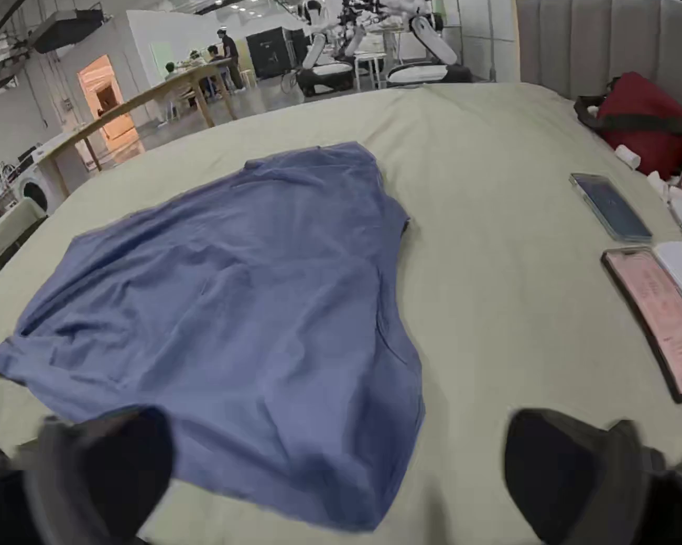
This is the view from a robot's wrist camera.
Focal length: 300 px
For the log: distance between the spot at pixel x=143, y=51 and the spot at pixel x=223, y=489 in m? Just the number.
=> 7.837
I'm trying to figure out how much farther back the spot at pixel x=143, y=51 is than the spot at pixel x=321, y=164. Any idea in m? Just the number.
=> 3.973
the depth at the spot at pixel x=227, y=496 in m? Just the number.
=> 0.151
